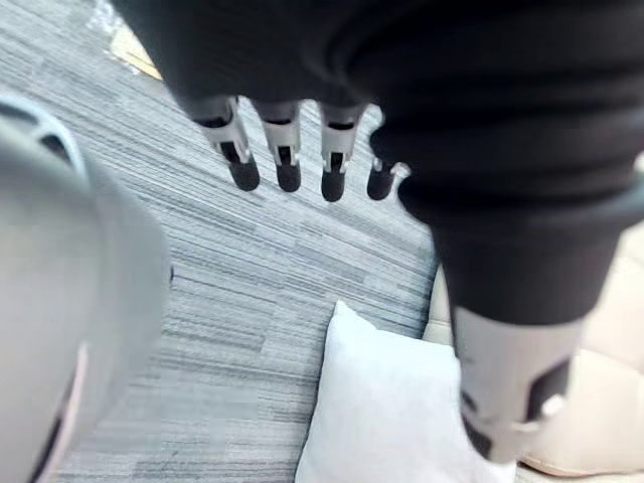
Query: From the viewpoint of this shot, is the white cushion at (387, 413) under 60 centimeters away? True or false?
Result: True.
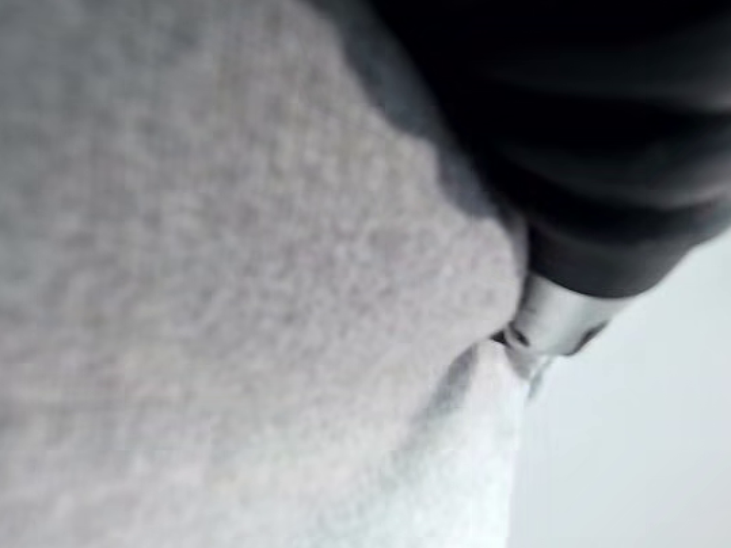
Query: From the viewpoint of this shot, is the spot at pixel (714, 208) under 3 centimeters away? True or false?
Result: False.
